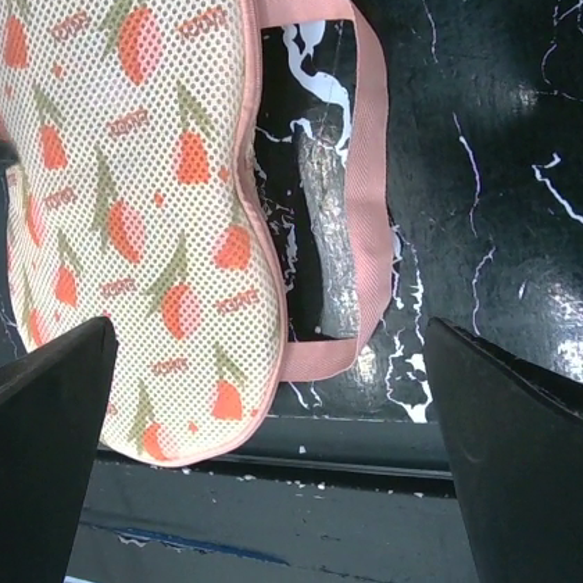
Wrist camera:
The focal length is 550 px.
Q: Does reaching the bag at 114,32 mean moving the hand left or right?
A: left
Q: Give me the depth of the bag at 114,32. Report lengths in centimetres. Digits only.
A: 23.7
